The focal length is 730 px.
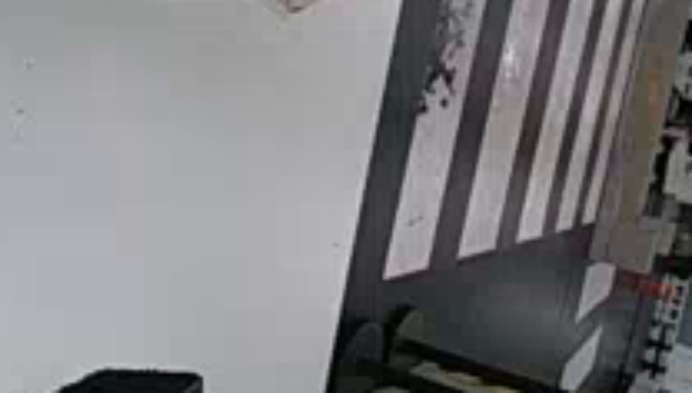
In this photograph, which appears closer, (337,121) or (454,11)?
(337,121)

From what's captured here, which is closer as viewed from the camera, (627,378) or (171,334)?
(171,334)

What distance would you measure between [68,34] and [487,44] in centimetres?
274.4

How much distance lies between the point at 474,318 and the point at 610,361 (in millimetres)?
7377

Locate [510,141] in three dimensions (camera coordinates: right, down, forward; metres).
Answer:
(0.839, -0.278, 3.574)

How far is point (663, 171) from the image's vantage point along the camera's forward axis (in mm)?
8509

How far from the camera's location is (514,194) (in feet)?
12.560

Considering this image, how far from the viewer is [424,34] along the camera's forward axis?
2.457m

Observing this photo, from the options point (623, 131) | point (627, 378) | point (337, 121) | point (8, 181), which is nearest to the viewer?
point (8, 181)

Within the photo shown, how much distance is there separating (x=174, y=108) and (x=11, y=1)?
0.128 meters

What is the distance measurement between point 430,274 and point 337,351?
71.9cm

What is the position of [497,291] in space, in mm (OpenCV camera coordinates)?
(865, 537, 4028)

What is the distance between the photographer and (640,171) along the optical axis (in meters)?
6.919

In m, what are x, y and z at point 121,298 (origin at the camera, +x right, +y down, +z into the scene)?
(-0.141, 0.065, 0.494)

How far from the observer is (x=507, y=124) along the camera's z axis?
3.480 m

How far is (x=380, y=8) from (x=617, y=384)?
12170mm

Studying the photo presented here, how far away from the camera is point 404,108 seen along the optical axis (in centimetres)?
247.6

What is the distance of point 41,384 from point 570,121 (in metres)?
4.447

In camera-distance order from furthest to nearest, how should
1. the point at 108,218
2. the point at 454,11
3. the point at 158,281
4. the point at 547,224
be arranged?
the point at 547,224, the point at 454,11, the point at 158,281, the point at 108,218

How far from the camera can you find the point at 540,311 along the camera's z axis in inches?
203.54

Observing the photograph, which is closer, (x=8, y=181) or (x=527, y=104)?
(x=8, y=181)

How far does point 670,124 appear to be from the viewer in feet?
28.243

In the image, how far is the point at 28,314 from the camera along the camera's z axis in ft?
1.434
